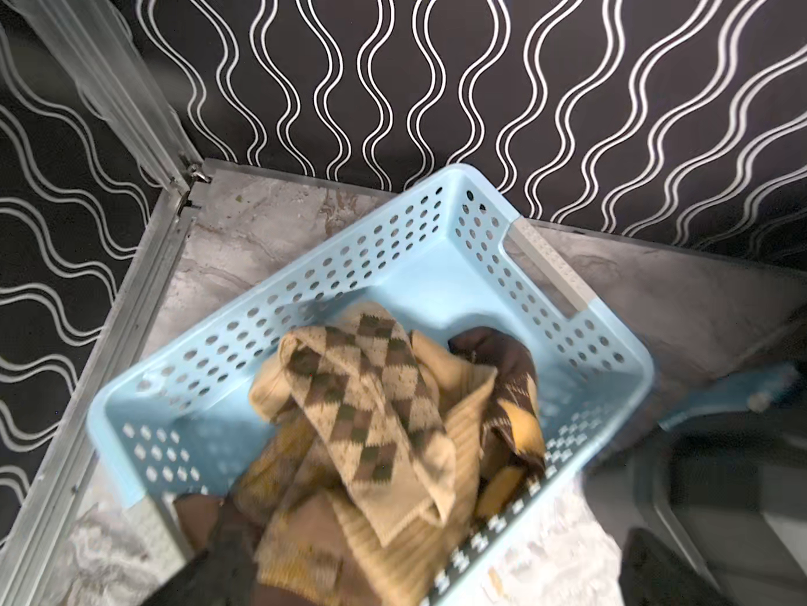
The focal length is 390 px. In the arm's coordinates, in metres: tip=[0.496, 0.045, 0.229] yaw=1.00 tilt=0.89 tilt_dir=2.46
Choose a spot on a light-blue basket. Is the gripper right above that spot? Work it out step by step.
Light-blue basket: at (173, 423)
Going straight down, the gripper lands at: (408, 529)
Offset right in the image: about -0.165 m
Offset up in the image: about 0.064 m
Image right, in the arm's axes = (cos(yaw), sin(yaw)) = (cos(1.00), sin(1.00)) = (0.540, 0.841)
Image up, in the arm's axes = (-sin(yaw), cos(yaw)) = (-0.841, 0.540)
Move = offset right * image right + offset up * image up = -0.165 * (0.540, 0.841) + 0.064 * (-0.841, 0.540) = (-0.143, -0.104) m
Target = tip + move = (0.496, 0.045) + (-0.143, -0.104) = (0.353, -0.059) m
Length of the move = sqrt((-0.143)^2 + (-0.104)^2) = 0.177 m
Lined up (within 0.02 m)? 0.177 >= 0.02, so no
